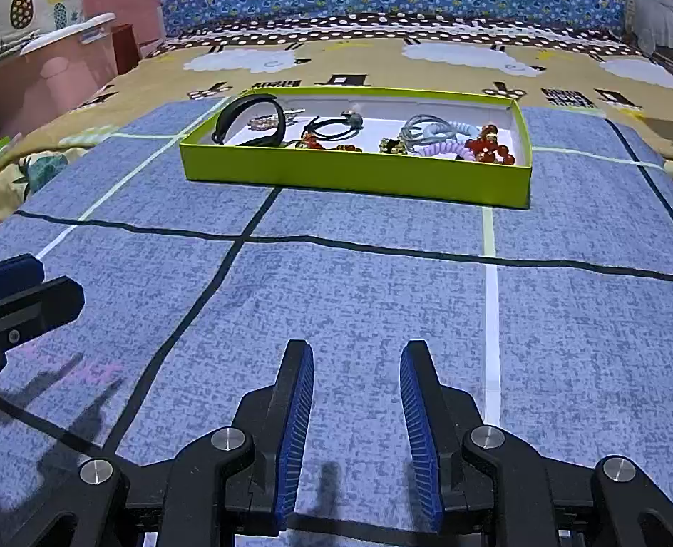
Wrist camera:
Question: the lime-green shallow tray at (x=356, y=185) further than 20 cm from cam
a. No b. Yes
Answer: b

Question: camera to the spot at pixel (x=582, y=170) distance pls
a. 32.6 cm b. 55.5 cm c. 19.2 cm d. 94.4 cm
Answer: a

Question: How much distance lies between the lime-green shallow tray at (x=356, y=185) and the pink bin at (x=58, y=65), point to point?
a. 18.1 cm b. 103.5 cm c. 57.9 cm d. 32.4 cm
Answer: b

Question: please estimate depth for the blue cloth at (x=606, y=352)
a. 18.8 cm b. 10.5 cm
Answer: a

